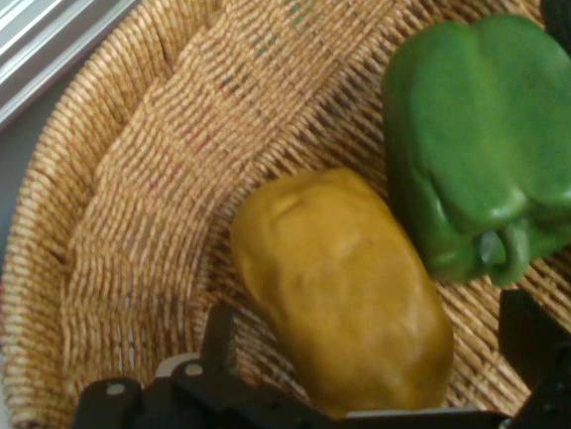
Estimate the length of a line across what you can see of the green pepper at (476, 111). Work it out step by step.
True span ≈ 8.5 cm
Endpoints: (476, 21), (476, 277)
Span in the image = 277 - 21 = 256 px
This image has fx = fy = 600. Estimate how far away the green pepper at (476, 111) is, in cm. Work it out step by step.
Depth = focal length * true span / span in the image = 600 * 8.5 / 256 = 19.9 cm
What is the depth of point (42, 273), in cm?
17.5
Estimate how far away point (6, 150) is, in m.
0.386
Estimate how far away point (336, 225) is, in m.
0.189
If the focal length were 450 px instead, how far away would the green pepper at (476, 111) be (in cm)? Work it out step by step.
Depth = focal length * true span / span in the image = 450 * 8.5 / 256 = 14.9 cm
